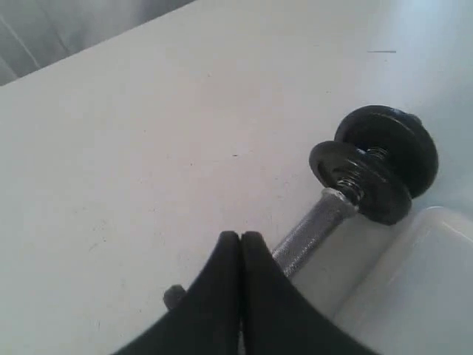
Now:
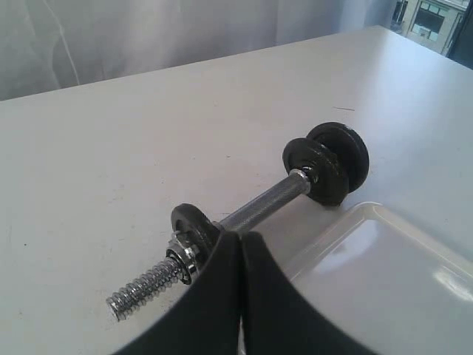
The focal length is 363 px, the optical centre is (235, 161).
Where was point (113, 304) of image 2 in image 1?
out of view
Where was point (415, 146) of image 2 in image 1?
out of view
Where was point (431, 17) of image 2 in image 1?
out of view
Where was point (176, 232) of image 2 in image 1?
hidden
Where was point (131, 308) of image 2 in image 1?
out of view
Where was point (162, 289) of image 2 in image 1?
out of view
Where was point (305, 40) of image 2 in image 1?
out of view
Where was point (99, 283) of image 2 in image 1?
out of view
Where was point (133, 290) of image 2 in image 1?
out of view
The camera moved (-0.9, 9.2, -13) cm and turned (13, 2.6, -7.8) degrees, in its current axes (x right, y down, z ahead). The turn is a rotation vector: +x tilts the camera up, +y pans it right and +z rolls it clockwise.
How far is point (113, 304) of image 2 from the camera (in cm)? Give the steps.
Match in image 1: out of view, so can't triangulate
Depth by eye ≈ 28.8 cm
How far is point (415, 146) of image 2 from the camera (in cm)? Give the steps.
Match in image 1: out of view, so can't triangulate
Depth by eye ≈ 55.9 cm
